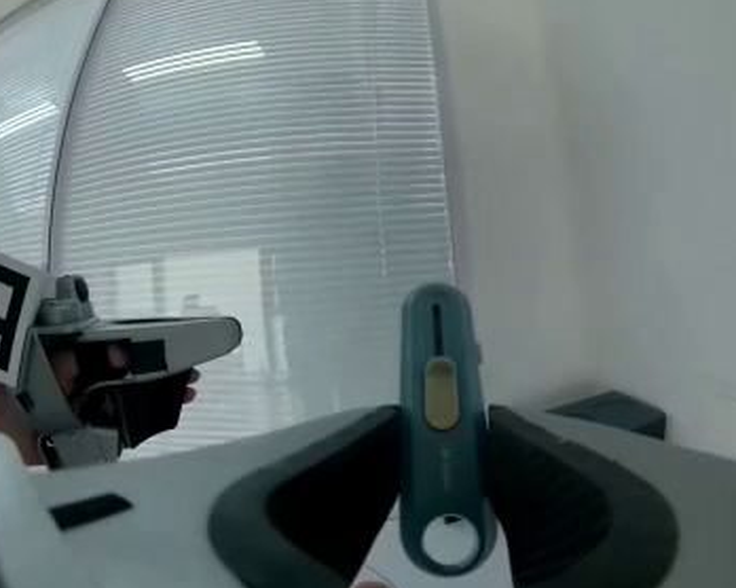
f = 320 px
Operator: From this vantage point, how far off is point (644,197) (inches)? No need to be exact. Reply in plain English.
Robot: I'd estimate 15 in.
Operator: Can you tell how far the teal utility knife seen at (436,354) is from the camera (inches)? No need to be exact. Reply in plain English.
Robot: Estimated at 4 in.
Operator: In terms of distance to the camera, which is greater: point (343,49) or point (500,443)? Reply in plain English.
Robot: Farther: point (343,49)
